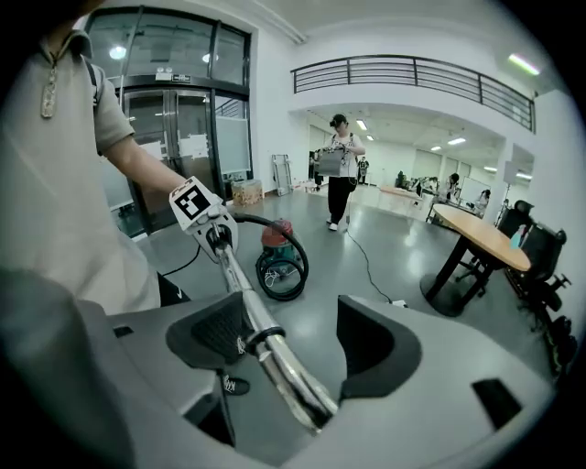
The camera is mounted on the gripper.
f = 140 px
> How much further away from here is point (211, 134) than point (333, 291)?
Close to 1.19 m.
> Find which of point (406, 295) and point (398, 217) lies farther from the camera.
The farther one is point (398, 217).
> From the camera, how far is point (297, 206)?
3.05 m from the camera.
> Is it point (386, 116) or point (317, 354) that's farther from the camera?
Probably point (386, 116).
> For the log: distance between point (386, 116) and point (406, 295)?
4.49 m
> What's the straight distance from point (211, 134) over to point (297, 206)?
approx 2.40 m
